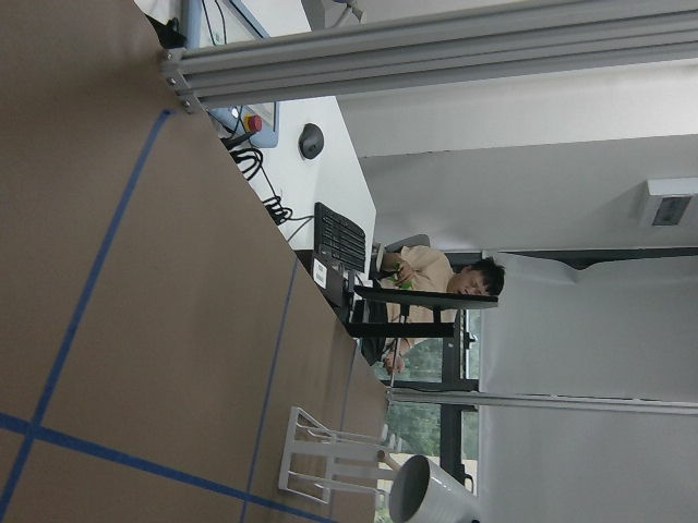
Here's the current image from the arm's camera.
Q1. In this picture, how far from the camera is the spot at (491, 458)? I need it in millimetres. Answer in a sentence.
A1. Looking through the camera, the spot at (491, 458) is about 2614 millimetres away.

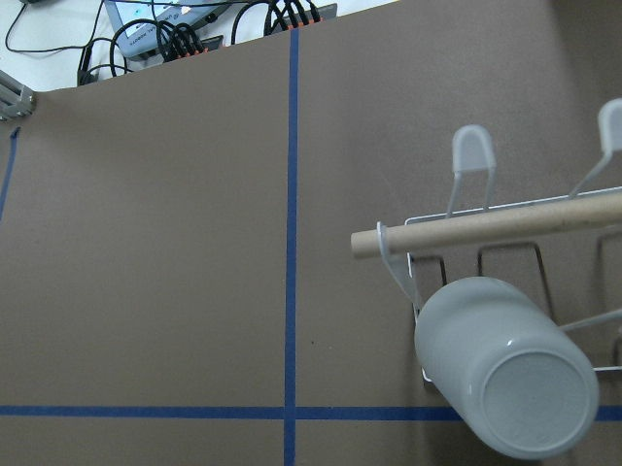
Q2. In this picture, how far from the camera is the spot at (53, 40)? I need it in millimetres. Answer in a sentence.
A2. Looking through the camera, the spot at (53, 40) is about 817 millimetres away.

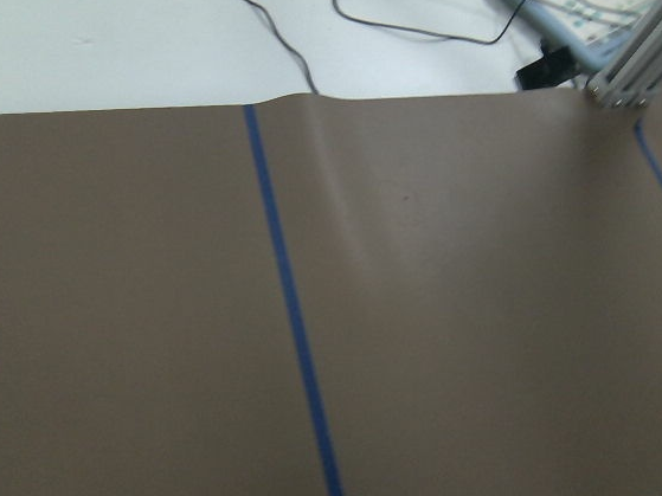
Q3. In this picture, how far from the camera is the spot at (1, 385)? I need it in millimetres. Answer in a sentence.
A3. Looking through the camera, the spot at (1, 385) is about 359 millimetres away.

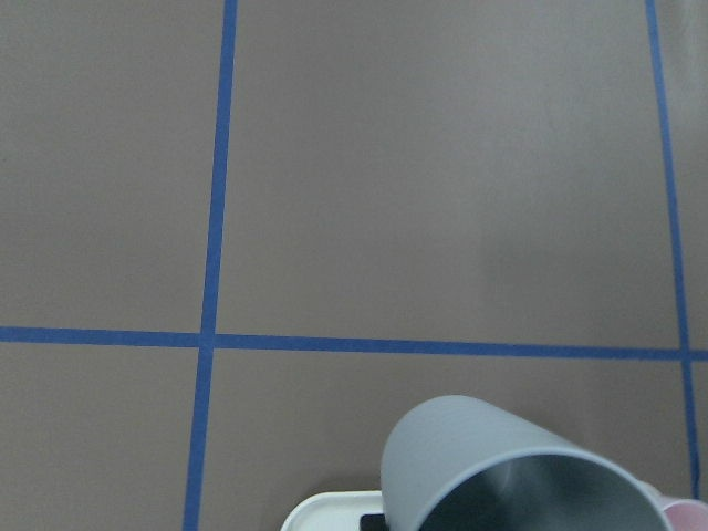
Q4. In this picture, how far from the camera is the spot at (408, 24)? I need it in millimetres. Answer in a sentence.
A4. Looking through the camera, the spot at (408, 24) is about 443 millimetres away.

